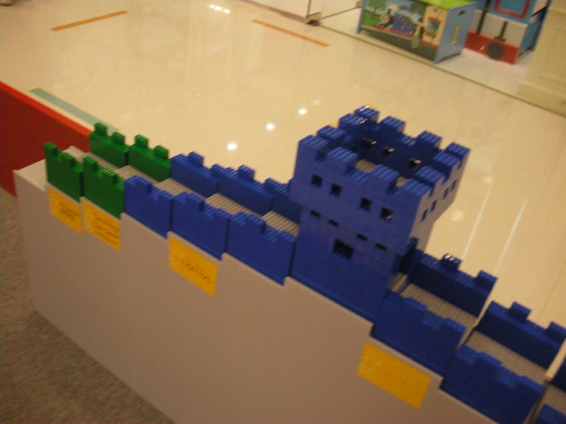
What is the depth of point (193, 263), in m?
1.109
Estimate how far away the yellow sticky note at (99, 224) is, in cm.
124.5
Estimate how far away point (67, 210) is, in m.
1.312
